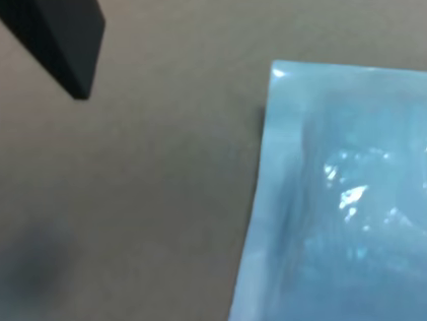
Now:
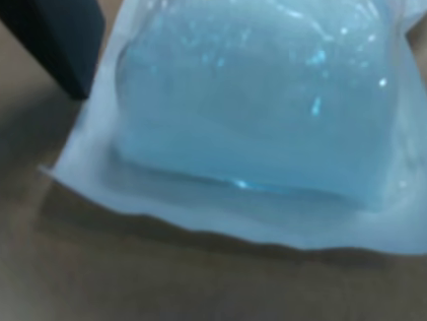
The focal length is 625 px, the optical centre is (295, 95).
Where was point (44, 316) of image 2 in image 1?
out of view
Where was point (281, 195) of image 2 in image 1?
out of view
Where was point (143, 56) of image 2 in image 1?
[307, 274]
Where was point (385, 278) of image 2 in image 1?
out of view
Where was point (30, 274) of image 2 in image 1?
out of view
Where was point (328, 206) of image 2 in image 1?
out of view
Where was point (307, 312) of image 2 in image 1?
out of view
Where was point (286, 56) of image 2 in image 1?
out of view
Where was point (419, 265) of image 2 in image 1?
out of view
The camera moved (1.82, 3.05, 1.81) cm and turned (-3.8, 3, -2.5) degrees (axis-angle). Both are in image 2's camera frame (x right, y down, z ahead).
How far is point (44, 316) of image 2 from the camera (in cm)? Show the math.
Match in image 1: out of view, so can't triangulate
Depth: about 9.6 cm
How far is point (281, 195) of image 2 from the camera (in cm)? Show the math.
Match in image 1: out of view, so can't triangulate
Depth: about 10.5 cm
